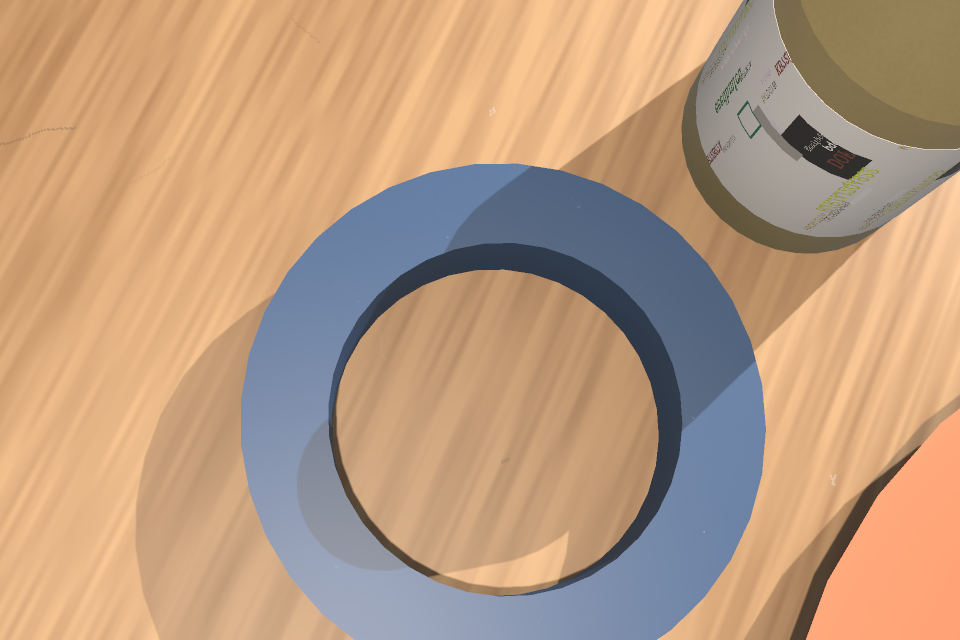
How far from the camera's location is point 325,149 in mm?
307

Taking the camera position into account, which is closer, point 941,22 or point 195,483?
point 941,22

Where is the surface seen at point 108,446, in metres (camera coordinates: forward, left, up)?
(0.288, 0.084, -0.029)

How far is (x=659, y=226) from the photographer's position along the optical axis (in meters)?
0.284

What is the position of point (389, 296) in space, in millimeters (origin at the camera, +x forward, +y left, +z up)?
(288, 20, 5)

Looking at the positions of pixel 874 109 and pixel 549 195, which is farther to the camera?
pixel 549 195

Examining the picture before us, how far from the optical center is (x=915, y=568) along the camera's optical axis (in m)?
0.281

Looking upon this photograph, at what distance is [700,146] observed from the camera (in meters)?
0.299

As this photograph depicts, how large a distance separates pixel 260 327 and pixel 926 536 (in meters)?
0.153

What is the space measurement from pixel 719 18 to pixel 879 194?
0.261 ft

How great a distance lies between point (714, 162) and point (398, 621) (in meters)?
0.125

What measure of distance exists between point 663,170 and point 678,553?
3.78 inches

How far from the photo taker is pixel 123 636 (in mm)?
280

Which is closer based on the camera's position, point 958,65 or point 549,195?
point 958,65

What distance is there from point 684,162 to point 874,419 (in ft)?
0.251

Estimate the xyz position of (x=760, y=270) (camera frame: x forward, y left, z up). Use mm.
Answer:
(309, -68, 12)

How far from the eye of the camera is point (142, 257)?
0.298 meters

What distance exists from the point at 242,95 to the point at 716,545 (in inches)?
6.01

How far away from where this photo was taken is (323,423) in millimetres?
269

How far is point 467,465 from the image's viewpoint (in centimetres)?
29.4

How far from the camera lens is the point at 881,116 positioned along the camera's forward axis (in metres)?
0.229
